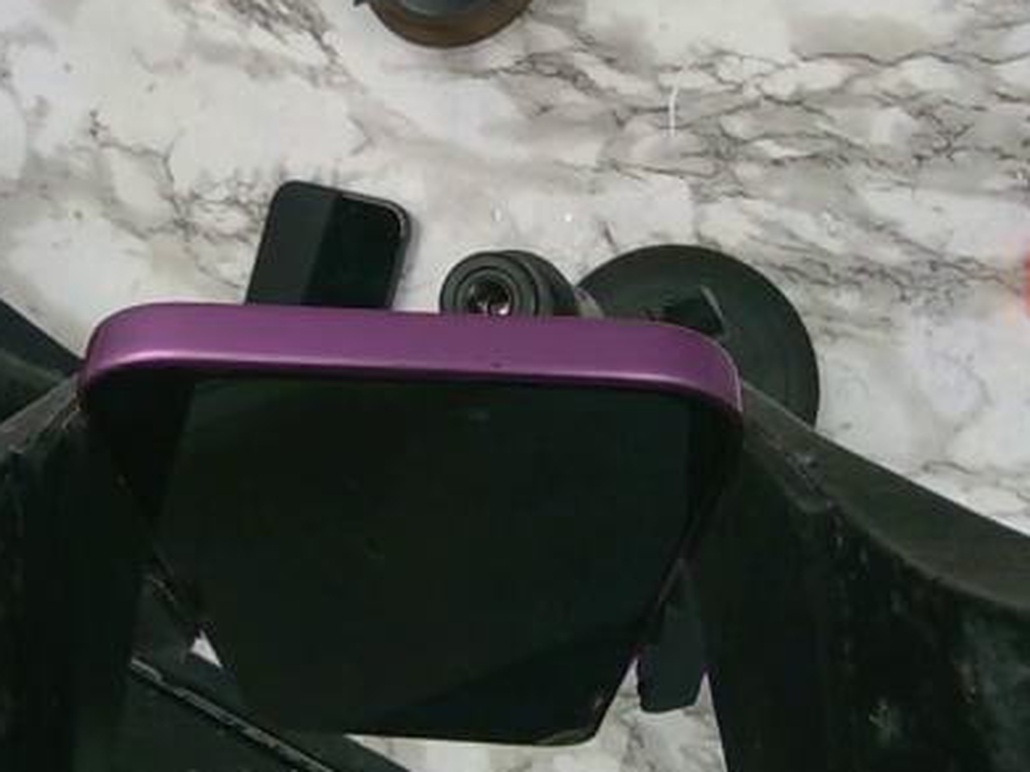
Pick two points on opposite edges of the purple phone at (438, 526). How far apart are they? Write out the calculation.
Physical span ≈ 6.6 cm
Endpoints: (161, 514), (693, 537)
Apparent span = √((693 - 161)² + (537 - 514)²) = 532 px
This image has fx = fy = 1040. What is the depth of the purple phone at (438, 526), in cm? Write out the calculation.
Distance = focal length · physical span / apparent span = 1040 · 6.6 / 532 = 12.9 cm
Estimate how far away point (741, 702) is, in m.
0.113
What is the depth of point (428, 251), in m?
0.469
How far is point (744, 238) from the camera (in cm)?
42.8
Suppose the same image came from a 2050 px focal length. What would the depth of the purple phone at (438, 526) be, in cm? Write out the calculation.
Distance = focal length · physical span / apparent span = 2050 · 6.6 / 532 = 25.4 cm
